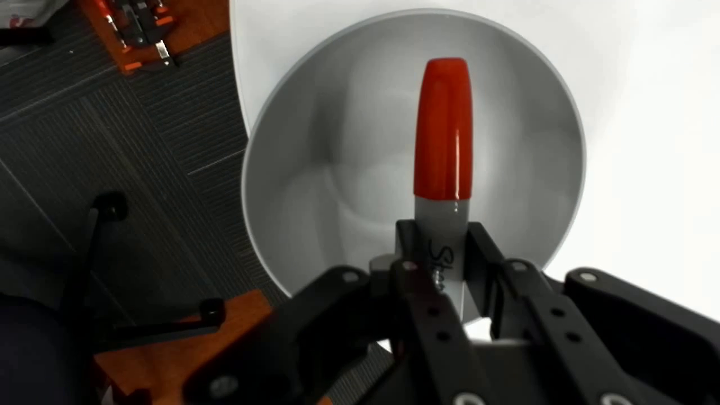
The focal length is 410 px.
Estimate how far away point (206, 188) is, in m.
1.033
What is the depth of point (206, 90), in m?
0.945
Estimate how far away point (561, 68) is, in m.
0.262
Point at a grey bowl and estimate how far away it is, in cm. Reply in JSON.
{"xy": [360, 185], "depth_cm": 27.0}
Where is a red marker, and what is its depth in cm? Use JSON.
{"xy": [444, 134], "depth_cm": 14.9}
